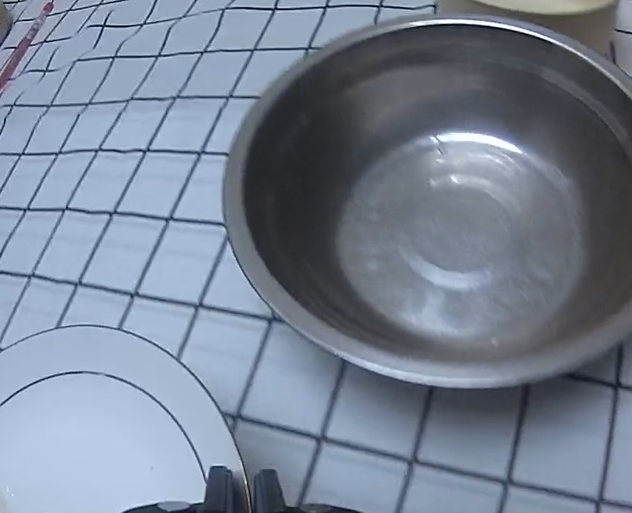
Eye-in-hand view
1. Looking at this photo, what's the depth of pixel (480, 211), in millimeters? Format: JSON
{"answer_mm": 266}
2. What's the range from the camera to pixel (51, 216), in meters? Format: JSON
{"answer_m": 0.330}
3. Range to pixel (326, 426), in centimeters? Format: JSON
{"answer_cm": 22.7}
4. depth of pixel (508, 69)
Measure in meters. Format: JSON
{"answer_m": 0.264}
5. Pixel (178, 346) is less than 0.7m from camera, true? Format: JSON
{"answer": true}
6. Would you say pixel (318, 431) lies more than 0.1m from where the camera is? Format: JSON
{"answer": true}
